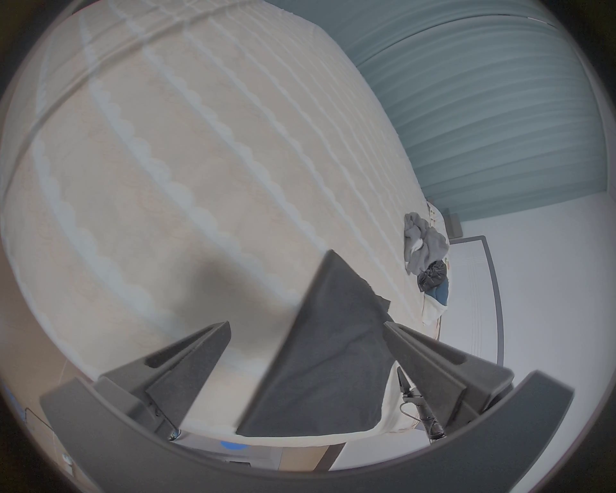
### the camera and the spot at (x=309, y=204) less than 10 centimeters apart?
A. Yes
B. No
B.

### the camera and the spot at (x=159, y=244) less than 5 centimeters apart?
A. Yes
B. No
B.

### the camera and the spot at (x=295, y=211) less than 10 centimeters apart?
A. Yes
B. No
B.

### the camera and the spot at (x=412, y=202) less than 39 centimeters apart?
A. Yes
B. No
B.

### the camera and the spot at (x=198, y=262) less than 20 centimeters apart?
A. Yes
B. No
A.

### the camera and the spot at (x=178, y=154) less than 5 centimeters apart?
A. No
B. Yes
A.

